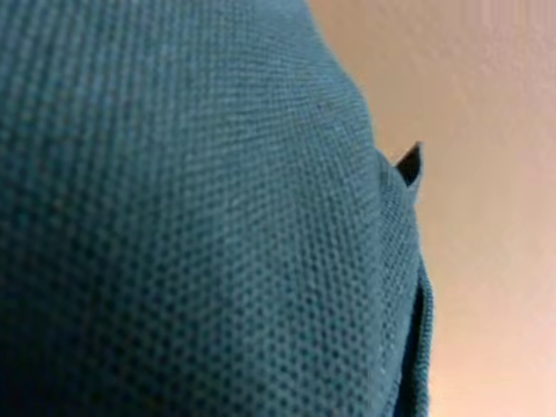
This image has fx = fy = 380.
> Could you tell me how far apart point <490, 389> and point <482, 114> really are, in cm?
31.3 cm.
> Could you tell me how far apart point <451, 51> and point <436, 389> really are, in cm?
37.0 cm.
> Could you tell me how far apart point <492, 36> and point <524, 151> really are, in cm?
8.5 cm.
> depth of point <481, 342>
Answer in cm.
36.7 cm.
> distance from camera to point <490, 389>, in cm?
39.8 cm.
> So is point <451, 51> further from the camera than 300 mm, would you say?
No.
